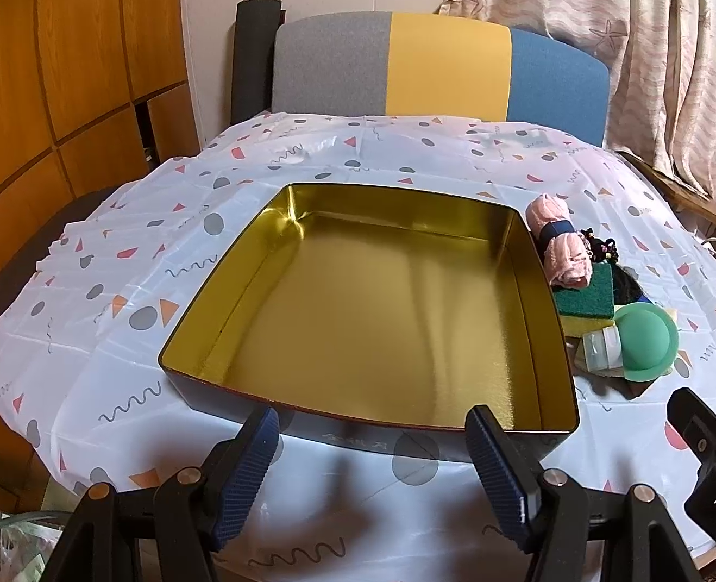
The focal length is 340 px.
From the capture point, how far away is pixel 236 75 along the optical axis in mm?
995

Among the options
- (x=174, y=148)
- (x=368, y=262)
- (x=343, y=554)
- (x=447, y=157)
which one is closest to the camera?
(x=343, y=554)

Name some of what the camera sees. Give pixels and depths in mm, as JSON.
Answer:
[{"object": "gold tin", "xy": [378, 319], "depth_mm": 292}]

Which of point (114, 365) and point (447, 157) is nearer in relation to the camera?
point (114, 365)

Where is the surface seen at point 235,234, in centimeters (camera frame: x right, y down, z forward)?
(-15.8, -7.5, 40.9)

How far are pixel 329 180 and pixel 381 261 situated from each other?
0.223 metres

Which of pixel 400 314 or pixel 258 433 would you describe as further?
pixel 400 314

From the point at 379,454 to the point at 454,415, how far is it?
63mm

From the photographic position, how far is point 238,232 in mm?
412

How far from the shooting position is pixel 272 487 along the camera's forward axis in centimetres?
18.4

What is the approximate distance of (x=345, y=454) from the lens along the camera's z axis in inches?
7.97

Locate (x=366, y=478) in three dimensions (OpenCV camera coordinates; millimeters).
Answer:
(5, 119, 190)

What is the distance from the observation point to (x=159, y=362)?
19.1 cm

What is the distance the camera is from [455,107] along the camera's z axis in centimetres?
89.9

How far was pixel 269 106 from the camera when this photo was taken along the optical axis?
103.7 centimetres

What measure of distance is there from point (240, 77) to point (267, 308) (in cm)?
112.1

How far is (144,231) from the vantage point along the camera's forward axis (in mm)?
429
